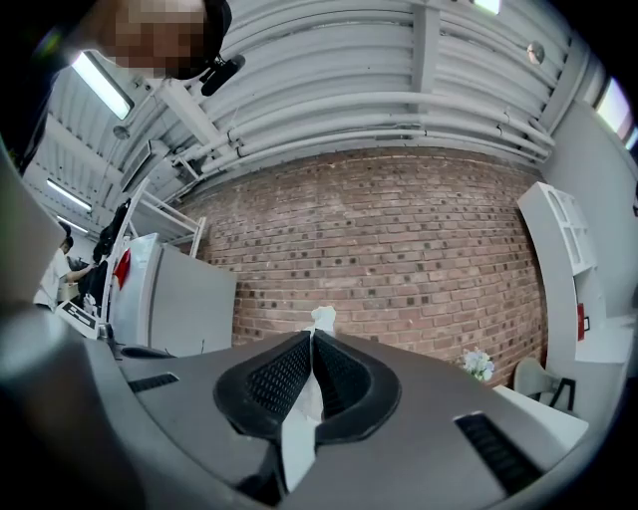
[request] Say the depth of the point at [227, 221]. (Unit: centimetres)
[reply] Close to 114cm.
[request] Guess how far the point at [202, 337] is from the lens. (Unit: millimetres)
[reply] Its depth is about 559mm.
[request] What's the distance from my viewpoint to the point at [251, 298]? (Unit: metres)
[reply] 0.88m.
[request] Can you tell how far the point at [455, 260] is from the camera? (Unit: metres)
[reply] Depth: 0.68m.
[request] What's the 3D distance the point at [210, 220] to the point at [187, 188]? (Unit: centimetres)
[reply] About 65cm, straight-line.
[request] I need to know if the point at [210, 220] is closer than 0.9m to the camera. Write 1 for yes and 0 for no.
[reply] 0
